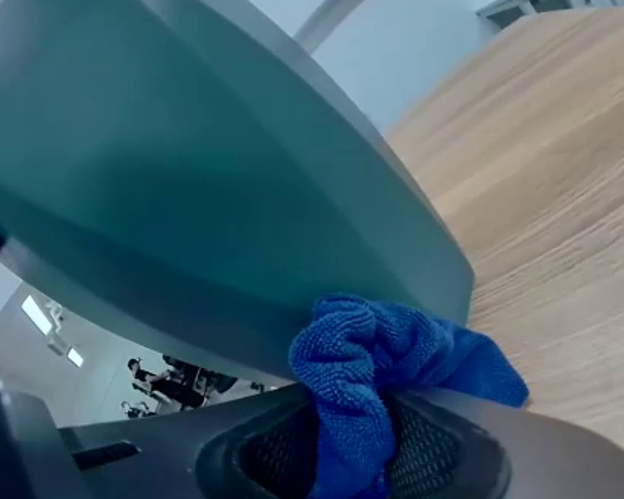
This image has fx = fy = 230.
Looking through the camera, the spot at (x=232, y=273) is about 0.078 m away.
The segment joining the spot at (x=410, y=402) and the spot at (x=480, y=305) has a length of 0.103 m.
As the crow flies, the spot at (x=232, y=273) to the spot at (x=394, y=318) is 0.066 m.
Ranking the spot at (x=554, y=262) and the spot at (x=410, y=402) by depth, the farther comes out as the spot at (x=554, y=262).
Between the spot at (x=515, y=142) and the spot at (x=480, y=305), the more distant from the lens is the spot at (x=515, y=142).
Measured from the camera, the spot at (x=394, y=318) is 0.090 m away.
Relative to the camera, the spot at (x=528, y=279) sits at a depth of 0.108 m.
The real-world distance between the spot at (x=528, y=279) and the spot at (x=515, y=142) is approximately 0.168 m.
